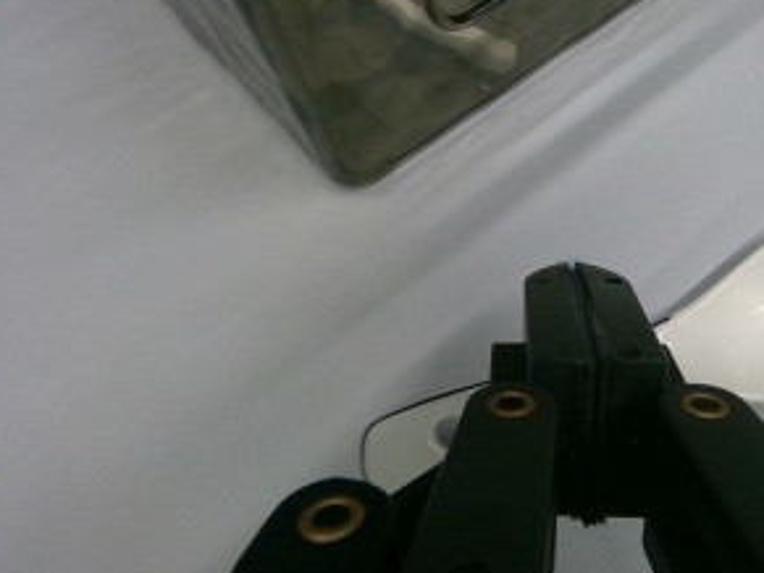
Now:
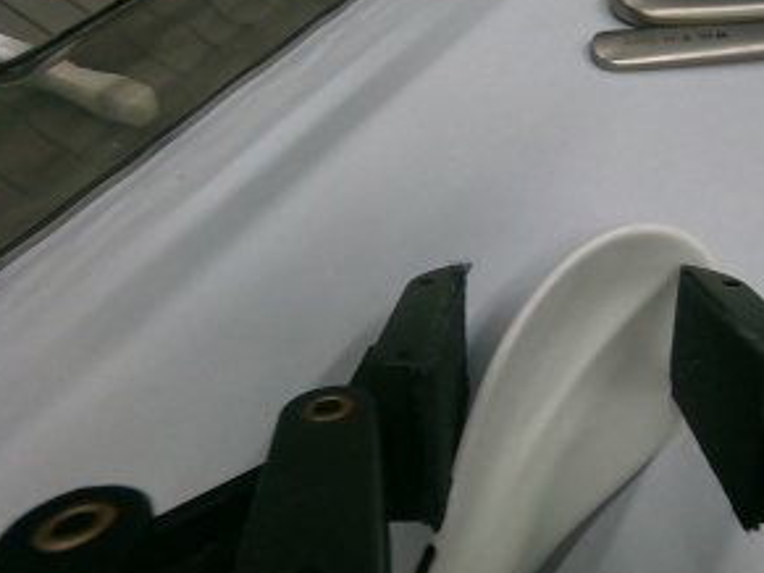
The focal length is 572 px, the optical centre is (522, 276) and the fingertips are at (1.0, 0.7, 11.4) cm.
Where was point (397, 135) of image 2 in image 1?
[692, 103]
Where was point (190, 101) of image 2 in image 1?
[533, 58]
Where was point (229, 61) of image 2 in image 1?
[560, 30]
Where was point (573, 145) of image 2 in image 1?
out of view
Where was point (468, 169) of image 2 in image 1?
[752, 137]
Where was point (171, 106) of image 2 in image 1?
[517, 62]
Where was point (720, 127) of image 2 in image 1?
out of view
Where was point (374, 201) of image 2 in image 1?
[672, 151]
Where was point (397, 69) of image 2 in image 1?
[693, 50]
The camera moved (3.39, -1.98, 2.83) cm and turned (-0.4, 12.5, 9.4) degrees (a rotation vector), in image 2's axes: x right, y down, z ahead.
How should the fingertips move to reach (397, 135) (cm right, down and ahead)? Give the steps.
In image 1: (692, 103)
Lens distortion: small
Corrected for the turn = (692, 103) rotated by (0.4, -12.5, -9.4) degrees = (534, 90)
Shift in x = 534 − 397 = 137 px
Pixels from centre = 534 − 522 = 12 px
Depth = (focal length × move right − pixels from centre × move ahead) / shift = (572 × 3.39 − 12 × 2.83) / 137 = (1939.08 − 33.96) / 137 = 1905.12 / 137 = 13.9 cm
Right of the camera = (x − centre x) × depth / focal length = (397 − 522) × 13.9 / 572 = -3.0 cm
Down from the camera = (y − centre y) × depth / focal length = (135 − 276) × 13.9 / 572 = -3.4 cm
Offset = (right, down, depth) − fingertips = (-3.0, -3.4, 13.9) − (1.0, 0.7, 11.4) = (-4.0, -4.1, 2.5) cm
Between the fingers? no
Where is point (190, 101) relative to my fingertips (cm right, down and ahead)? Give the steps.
In image 1: (533, 58)
Lens distortion: small
Corrected for the turn = (533, 58) rotated by (0.4, -12.5, -9.4) degrees = (369, 59)
Shift in x = 369 − 190 = 179 px
Pixels from centre = 369 − 522 = -153 px
Depth = (focal length × move right − pixels from centre × move ahead) / shift = (572 × 3.39 − (-153) × 2.83) / 179 = (1939.08 − (-432.99)) / 179 = 2372.07 / 179 = 13.3 cm
Right of the camera ≈ -7.9 cm
Down from the camera ≈ -4.1 cm
Offset = (right, down, depth) − fingertips = (-7.9, -4.1, 13.3) − (1.0, 0.7, 11.4) = (-8.9, -4.8, 1.9) cm
Between the fingers? no
